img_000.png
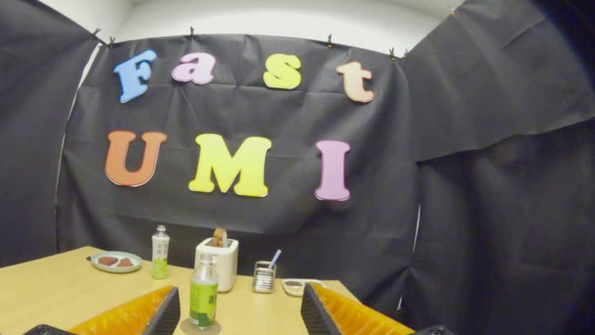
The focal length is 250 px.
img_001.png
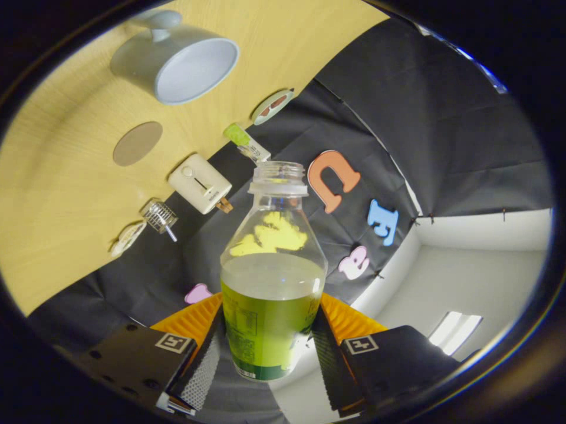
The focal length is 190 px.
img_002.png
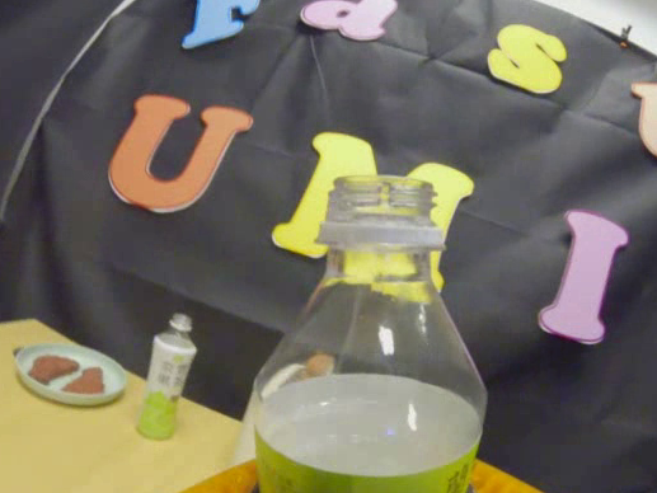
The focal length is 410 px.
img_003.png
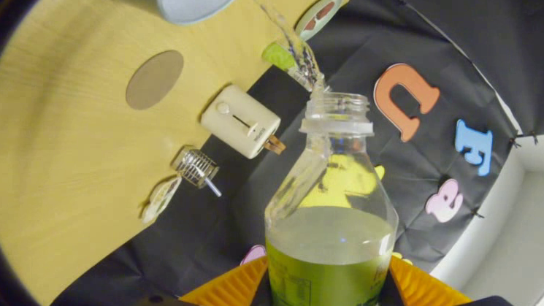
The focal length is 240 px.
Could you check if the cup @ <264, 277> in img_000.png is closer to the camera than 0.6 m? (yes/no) No
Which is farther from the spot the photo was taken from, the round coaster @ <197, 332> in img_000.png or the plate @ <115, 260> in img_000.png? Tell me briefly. That would be the plate.
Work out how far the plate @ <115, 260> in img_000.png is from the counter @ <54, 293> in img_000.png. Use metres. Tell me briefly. About 0.382 m apart.
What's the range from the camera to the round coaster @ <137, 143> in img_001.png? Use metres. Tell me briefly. Around 0.249 m.
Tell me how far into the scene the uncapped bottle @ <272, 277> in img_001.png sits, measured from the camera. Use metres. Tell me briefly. About 0.086 m from the camera.
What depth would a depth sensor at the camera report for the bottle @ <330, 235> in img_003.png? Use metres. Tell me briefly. Approximately 0.081 m.
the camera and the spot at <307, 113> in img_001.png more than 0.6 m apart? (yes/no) Yes
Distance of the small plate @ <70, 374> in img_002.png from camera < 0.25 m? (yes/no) No
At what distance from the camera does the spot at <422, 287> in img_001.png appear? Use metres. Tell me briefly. The depth is 1.322 m.
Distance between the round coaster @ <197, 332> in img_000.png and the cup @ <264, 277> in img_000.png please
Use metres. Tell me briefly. Best guess: 0.378 m.
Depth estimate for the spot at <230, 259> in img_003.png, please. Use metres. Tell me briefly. 0.876 m, roughly.
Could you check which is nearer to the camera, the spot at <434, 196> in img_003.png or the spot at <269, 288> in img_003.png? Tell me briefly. Pretty sure it's the spot at <269, 288> in img_003.png.
